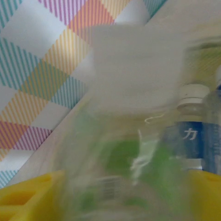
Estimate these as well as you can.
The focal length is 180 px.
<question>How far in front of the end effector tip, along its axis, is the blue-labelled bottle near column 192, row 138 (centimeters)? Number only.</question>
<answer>5.6</answer>
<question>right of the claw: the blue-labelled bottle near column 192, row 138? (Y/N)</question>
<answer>Y</answer>
